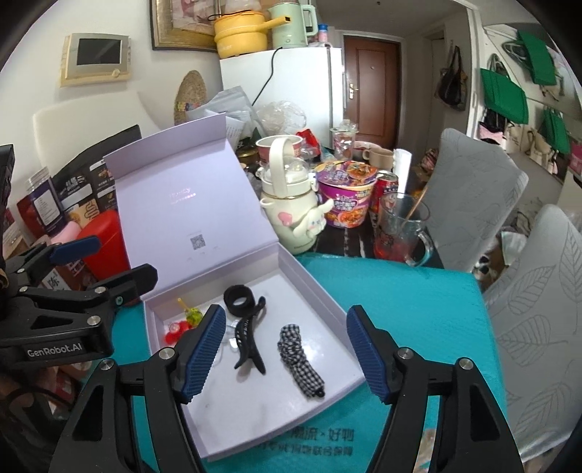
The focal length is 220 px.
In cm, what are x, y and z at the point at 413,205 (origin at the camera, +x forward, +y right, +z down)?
(33.3, 21.7, -7.4)

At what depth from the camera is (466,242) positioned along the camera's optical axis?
0.484 m

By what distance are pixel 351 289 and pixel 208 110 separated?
526 mm

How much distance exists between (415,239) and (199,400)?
0.377 meters

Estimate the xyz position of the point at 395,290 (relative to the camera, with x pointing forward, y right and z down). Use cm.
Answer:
(30.3, 16.3, 6.3)

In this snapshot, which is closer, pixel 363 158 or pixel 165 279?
pixel 165 279

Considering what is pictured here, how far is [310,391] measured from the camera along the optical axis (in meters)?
0.204

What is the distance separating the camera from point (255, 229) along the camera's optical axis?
32.7cm

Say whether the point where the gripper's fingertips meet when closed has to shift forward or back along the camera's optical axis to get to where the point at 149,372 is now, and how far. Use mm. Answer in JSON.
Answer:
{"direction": "back", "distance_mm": 67}

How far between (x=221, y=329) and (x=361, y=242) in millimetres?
363

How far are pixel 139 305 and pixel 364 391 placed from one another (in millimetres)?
371

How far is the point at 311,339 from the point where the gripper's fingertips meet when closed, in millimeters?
164

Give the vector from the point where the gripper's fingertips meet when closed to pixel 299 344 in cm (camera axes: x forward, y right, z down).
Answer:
(10.8, 1.4, 7.2)

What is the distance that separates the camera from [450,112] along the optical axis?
4.488 feet

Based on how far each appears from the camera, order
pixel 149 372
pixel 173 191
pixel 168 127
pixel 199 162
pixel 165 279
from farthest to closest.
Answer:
pixel 168 127, pixel 199 162, pixel 173 191, pixel 165 279, pixel 149 372

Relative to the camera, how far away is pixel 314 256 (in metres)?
0.381

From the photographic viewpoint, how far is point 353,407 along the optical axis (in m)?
0.197

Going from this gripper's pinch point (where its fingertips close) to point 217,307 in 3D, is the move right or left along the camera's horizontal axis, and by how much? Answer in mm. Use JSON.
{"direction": "left", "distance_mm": 36}

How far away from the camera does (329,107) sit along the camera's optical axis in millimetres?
769

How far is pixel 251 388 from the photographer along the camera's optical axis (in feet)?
0.733

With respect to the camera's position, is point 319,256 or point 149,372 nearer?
point 149,372

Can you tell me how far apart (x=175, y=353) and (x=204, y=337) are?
0.054 ft

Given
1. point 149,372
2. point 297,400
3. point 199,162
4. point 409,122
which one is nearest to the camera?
point 149,372

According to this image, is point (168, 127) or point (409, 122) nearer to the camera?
point (168, 127)

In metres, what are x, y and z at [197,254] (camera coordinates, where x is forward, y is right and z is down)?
(0.296, -0.124, 0.009)

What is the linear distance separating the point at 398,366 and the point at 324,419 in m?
0.187

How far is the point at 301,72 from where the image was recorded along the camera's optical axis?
0.679m
